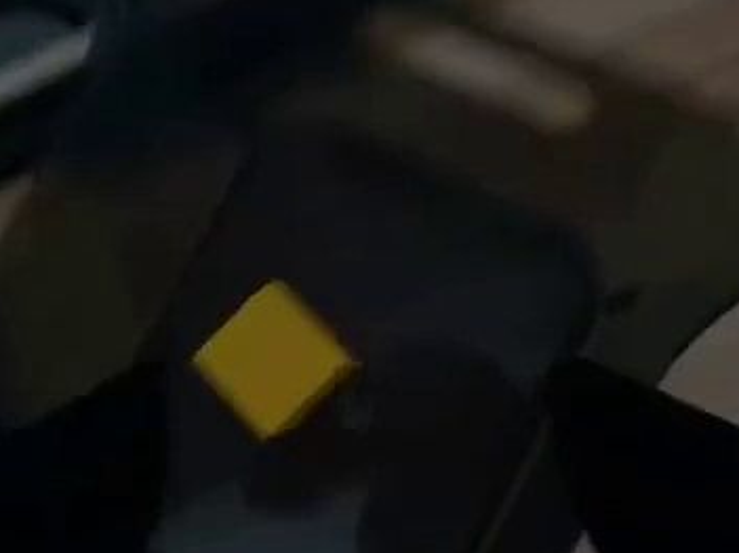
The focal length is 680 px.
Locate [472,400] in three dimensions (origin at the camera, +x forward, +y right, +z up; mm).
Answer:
(208, 30, -37)

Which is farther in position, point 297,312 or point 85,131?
point 85,131

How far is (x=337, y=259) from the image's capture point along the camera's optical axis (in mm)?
218

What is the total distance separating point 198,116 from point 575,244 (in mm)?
127

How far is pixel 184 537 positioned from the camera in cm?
20.6

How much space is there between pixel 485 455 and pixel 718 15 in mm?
155

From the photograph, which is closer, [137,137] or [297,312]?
[297,312]

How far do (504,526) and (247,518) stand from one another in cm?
7.6

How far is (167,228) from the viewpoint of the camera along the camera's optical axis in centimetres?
22.2

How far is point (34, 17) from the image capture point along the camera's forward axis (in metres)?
0.232

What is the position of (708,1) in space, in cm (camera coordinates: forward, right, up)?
(22.4, 10.6, 8.7)

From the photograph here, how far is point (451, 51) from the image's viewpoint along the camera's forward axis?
226mm

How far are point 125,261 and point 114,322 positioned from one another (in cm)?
2.1

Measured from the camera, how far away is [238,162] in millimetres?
225

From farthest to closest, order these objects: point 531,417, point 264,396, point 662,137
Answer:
point 531,417 → point 264,396 → point 662,137

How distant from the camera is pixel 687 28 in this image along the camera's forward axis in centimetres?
22.3

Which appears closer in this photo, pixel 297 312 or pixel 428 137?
pixel 297 312

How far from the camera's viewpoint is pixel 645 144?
5.99 inches

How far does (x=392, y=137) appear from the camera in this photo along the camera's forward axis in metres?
0.222

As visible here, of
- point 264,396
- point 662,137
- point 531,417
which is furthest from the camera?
point 531,417

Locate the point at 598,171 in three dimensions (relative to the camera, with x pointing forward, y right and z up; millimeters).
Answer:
(175, 56, 26)

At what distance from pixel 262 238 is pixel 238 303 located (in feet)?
0.074

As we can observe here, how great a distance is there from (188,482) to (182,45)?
141 millimetres
